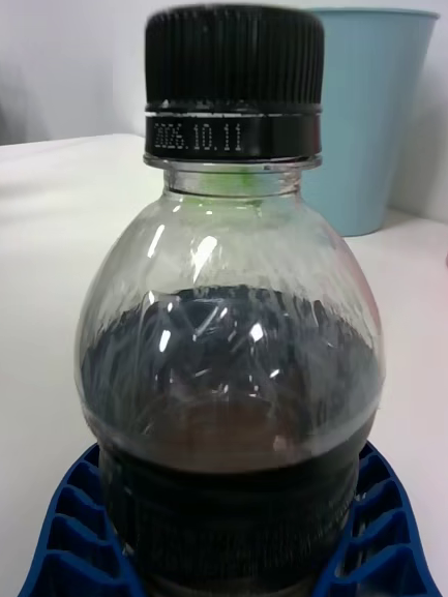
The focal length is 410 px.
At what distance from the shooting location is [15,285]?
14.12 inches

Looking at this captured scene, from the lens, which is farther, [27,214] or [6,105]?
[6,105]

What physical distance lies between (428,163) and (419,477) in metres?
0.453

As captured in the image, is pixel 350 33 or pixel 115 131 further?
pixel 115 131

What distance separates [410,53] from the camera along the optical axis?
0.392 m

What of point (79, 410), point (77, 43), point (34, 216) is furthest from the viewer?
point (77, 43)

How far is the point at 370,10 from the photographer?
36.5 centimetres

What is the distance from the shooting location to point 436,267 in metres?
0.421

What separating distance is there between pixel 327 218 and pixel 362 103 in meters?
0.124

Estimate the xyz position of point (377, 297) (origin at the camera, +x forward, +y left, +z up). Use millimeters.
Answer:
(362, -136, 1)

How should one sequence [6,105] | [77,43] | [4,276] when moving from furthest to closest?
1. [6,105]
2. [77,43]
3. [4,276]

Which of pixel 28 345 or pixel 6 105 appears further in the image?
pixel 6 105

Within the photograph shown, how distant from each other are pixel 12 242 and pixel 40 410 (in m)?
0.269

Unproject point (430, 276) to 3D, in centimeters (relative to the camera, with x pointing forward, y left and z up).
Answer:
(40.1, -20.5, 2.2)

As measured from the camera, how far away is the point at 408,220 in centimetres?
54.4

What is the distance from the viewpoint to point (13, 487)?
7.55 inches

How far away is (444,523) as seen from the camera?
0.601 ft

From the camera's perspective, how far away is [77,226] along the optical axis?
1.589 ft

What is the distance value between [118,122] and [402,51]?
32.13 inches

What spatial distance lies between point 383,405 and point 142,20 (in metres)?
0.909

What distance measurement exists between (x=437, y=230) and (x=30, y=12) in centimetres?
128.4

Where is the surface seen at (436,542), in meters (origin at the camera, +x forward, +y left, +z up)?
(0.175, -0.093, -0.108)

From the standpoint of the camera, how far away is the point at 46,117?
4.382 ft
